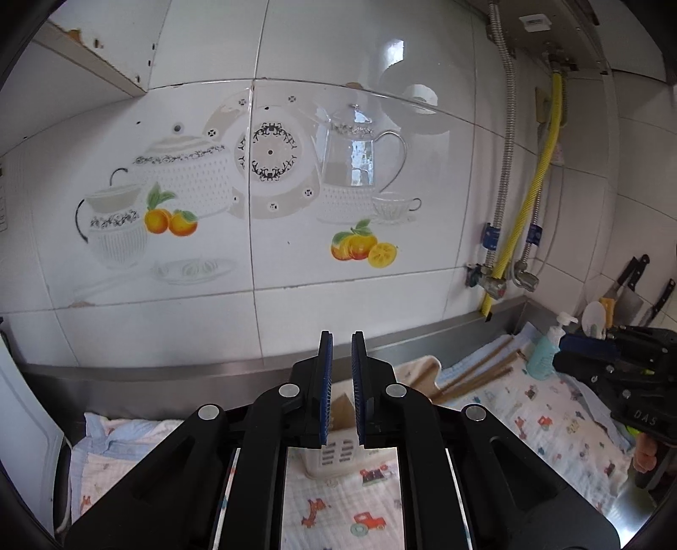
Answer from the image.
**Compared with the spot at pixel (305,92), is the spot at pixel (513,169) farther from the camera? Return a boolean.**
true

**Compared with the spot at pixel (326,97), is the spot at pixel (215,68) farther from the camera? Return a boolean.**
false

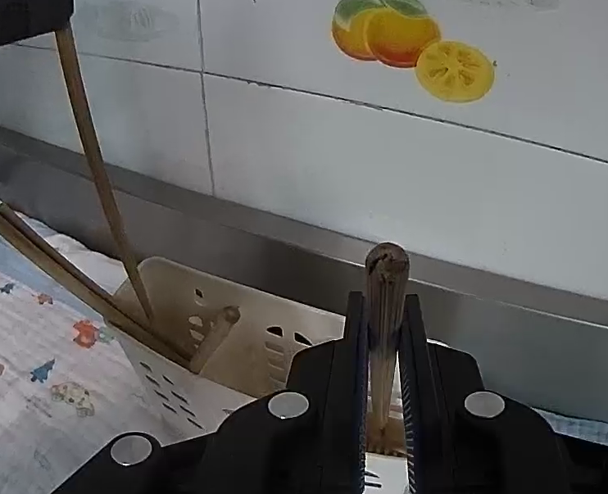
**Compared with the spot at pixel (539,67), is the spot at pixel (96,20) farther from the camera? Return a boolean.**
true

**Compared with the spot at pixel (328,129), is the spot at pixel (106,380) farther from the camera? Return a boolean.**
true

